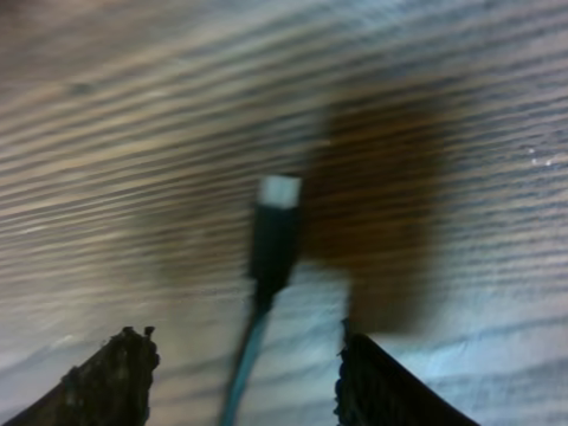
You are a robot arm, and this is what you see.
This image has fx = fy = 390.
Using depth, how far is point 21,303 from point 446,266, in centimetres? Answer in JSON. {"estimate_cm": 13.2}
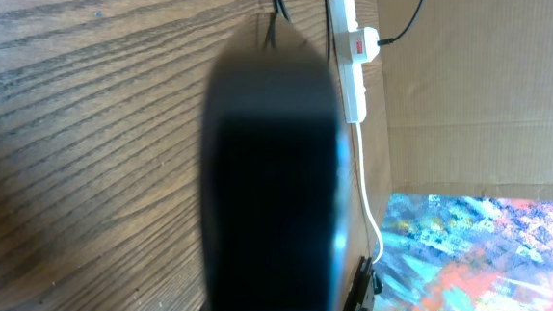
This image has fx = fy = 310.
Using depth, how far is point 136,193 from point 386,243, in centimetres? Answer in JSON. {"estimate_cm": 104.6}
